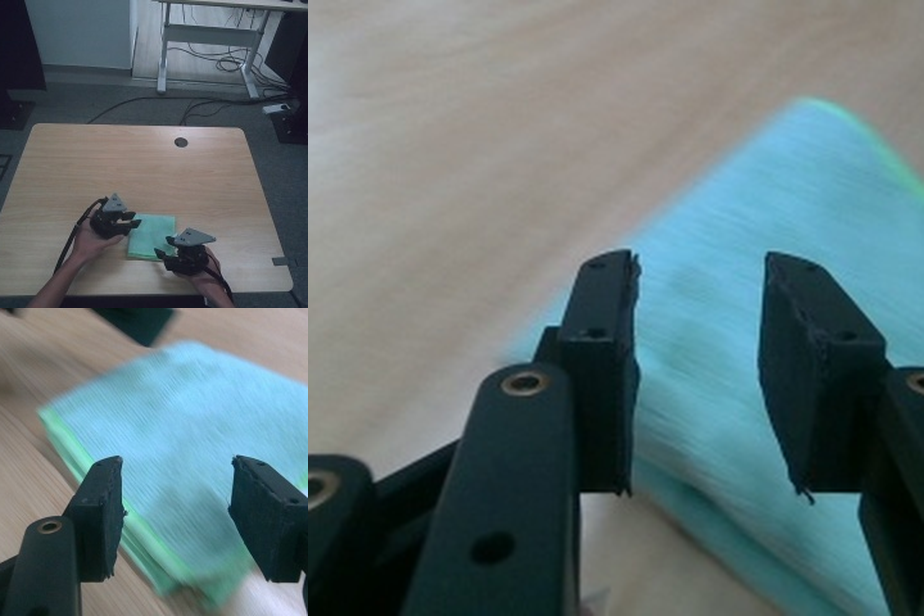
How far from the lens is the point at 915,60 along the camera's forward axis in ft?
0.810

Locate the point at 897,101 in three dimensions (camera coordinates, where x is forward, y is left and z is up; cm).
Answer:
(22.9, -12.1, 8.9)

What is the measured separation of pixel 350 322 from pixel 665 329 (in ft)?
0.289

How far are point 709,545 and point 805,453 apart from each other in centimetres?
6.1

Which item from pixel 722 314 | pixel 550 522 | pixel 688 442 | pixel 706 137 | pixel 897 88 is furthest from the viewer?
pixel 897 88

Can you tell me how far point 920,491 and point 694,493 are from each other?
83mm

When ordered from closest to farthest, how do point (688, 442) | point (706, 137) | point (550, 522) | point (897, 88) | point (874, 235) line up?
point (550, 522) → point (688, 442) → point (874, 235) → point (706, 137) → point (897, 88)

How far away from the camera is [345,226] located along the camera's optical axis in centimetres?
17.9

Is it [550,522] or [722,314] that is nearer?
[550,522]

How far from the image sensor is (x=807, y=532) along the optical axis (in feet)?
0.407

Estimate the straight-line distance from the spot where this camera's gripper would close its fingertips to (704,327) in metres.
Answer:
0.041

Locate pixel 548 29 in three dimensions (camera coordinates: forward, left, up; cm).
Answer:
(24.1, 2.9, 11.9)

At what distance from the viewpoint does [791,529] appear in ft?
0.408

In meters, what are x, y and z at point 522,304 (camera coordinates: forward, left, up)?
(0.167, 0.027, 0.001)

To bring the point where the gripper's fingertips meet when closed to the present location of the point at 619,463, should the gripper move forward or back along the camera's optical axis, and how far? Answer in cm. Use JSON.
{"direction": "back", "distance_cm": 3.0}

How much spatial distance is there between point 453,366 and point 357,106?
4.49 inches

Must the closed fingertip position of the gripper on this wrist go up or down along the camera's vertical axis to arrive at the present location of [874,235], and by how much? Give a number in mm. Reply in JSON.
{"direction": "up", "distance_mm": 26}

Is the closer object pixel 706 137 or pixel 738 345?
pixel 738 345

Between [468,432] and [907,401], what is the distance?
5.4 cm

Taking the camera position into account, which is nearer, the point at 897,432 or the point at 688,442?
the point at 897,432

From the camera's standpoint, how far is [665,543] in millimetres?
133

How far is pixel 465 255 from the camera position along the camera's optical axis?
6.91 inches

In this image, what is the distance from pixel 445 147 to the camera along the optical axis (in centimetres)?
19.9

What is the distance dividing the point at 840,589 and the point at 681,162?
0.144m

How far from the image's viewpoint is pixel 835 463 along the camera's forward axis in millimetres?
80

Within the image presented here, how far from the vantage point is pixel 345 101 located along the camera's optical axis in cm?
20.9

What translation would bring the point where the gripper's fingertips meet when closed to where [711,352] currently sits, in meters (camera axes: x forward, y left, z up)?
(0.037, -0.007, -0.010)
